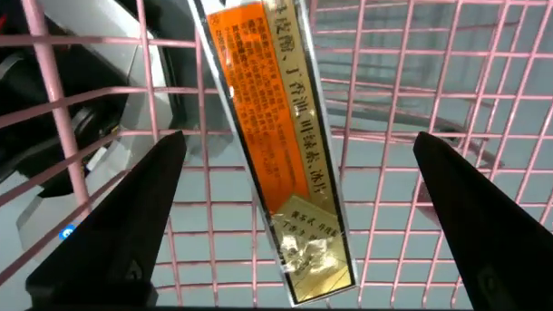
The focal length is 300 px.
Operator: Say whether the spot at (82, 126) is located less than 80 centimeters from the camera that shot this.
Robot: Yes.
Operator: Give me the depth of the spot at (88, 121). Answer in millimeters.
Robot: 575 millimeters.
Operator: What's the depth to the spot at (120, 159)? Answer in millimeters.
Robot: 549 millimeters.
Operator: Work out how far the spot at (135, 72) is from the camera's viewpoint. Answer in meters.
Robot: 0.506 meters.
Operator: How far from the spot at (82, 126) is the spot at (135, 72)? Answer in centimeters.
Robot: 17.1 centimeters.
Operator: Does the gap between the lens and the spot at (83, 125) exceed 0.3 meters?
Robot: Yes.
